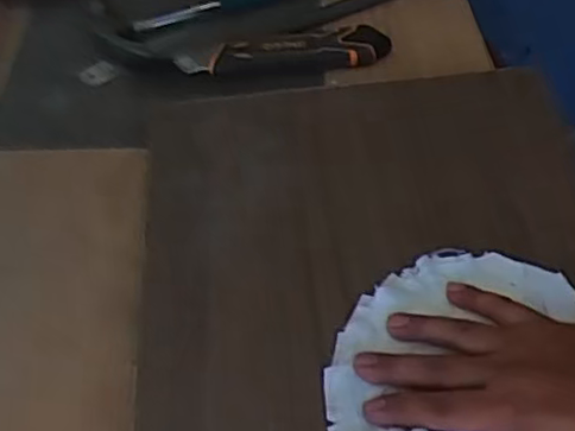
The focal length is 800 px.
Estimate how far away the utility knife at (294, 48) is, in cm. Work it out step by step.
Edge pixels: (174, 65), (392, 42)
Real size across the line of sight ≈ 20.3 cm
Size in the image = √((392 - 174)² + (65 - 42)²) = 219 px
Distance from the camera = focal length · real size / size in the image = 800 · 20.3 / 219 = 74.2 cm
